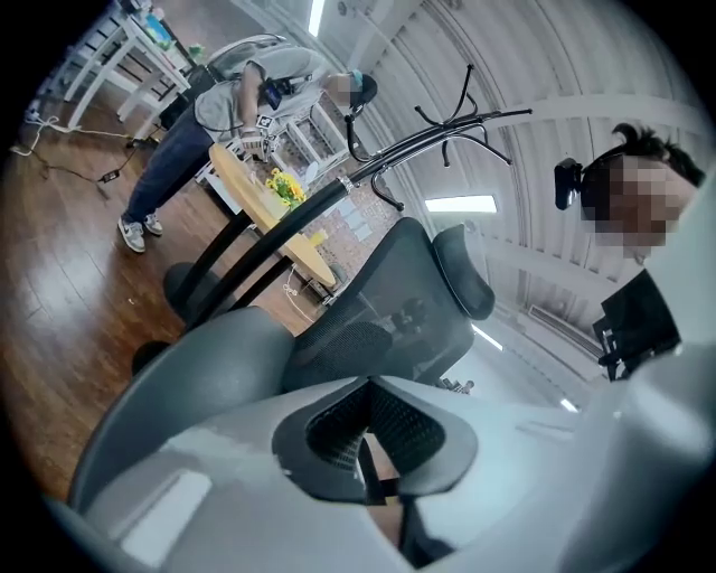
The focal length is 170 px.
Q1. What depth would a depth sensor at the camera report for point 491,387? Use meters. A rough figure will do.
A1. About 2.8 metres.

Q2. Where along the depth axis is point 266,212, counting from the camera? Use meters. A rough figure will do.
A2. About 0.5 metres.

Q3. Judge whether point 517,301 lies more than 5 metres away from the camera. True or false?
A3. False.

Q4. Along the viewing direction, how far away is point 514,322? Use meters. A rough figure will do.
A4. About 2.3 metres.

